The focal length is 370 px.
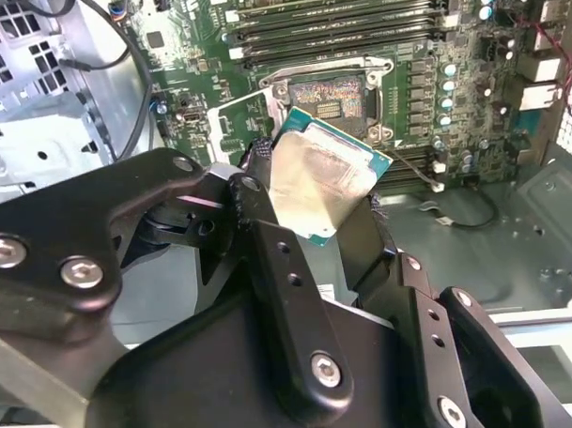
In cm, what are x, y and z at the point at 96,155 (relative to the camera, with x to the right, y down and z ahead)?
(-12.2, -3.8, 23.9)

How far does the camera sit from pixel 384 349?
8.2 cm

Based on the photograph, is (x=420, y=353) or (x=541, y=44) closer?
(x=420, y=353)

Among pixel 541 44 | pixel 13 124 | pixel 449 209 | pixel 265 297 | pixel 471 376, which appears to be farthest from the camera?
pixel 449 209

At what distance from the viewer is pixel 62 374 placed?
5.5cm

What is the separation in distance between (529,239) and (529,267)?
25 mm

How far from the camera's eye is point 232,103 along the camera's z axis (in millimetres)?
297

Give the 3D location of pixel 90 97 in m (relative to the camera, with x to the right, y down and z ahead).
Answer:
(-0.165, -0.099, 0.312)

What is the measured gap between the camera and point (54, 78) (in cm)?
28.2

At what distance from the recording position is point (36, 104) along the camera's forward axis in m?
0.249

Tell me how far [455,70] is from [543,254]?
14.6 centimetres

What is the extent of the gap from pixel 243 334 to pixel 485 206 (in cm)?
30.3

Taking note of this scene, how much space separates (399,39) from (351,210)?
0.177 meters

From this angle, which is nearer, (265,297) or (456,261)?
(265,297)

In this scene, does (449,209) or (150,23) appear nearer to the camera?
(150,23)

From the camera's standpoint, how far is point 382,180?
1.102 feet

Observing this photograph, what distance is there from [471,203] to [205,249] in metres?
0.283

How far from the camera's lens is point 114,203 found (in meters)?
0.078

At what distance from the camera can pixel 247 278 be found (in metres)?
0.086

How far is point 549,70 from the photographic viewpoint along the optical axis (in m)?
0.251

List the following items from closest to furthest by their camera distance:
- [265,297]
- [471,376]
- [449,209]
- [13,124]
1. [265,297]
2. [471,376]
3. [13,124]
4. [449,209]

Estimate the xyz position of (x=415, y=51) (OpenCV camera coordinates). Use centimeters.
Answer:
(9.6, -12.0, 27.2)

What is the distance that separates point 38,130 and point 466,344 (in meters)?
0.255
